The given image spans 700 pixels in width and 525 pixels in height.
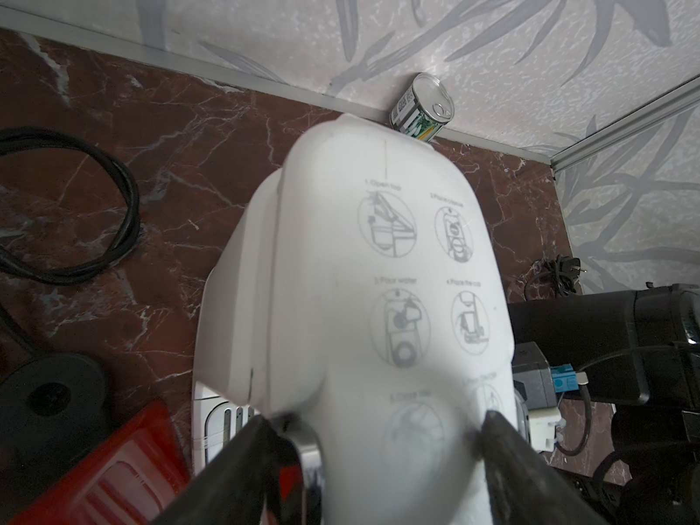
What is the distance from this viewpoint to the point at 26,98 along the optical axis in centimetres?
26.8

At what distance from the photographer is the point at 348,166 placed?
10.2 cm

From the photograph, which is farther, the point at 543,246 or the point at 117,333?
the point at 543,246

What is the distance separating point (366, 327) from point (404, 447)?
31 mm

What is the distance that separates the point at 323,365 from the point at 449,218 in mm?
71

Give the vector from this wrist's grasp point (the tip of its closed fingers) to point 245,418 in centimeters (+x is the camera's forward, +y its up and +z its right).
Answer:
(16.7, -7.6, -9.7)

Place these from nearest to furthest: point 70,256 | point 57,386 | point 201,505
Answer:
point 201,505 → point 57,386 → point 70,256

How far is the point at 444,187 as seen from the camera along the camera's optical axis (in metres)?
0.119

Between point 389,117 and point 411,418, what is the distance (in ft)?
1.523

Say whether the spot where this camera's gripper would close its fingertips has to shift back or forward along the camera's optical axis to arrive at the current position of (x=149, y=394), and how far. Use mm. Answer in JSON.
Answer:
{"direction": "forward", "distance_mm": 162}

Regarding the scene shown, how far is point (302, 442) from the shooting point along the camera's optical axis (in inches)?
2.88

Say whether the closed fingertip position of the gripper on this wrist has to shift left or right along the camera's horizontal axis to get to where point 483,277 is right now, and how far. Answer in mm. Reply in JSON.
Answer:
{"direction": "right", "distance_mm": 43}

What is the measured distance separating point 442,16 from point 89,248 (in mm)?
423

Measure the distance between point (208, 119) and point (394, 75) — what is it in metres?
0.253

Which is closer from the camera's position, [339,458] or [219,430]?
[339,458]

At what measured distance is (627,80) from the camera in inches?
18.61

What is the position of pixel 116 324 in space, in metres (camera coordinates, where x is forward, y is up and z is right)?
(0.259, -0.047, -0.189)

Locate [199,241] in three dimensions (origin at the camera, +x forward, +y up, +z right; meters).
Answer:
(0.298, 0.019, -0.143)

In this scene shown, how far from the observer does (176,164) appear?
1.002 ft

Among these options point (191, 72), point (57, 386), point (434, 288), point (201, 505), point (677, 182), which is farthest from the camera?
point (677, 182)

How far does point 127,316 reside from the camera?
263 millimetres

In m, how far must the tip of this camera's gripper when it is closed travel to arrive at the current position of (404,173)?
0.085

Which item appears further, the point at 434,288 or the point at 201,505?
the point at 434,288

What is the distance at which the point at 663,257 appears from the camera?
540 millimetres

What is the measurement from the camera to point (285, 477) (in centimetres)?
7.4

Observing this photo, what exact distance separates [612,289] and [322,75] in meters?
0.732

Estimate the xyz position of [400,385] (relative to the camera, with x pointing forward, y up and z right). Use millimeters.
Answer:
(82, -33, 15)
